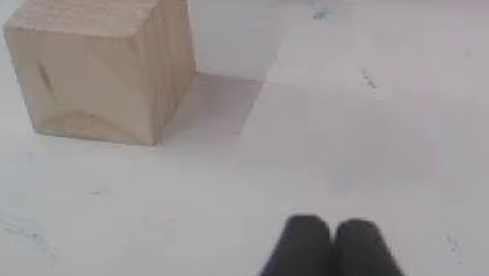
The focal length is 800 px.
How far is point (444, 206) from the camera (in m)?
0.342
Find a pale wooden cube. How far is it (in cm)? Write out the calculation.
Pixel: (100, 43)
Endpoints: (8, 45), (194, 61)
Size in pixels = sqrt((194 - 8)^2 + (61 - 45)^2) = 187 px
Real size ≈ 8.9 cm
Depth = focal length * real size / size in pixels = 800 * 8.9 / 187 = 38.1 cm
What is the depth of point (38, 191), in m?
0.359
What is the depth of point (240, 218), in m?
0.341
